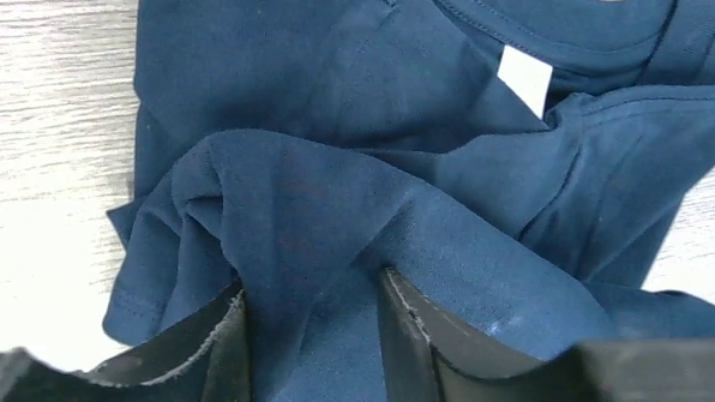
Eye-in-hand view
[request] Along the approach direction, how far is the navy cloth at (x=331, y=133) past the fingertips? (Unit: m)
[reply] about 0.057 metres
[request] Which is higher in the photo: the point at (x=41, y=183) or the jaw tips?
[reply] the point at (x=41, y=183)
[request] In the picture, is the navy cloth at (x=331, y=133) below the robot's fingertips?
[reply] no
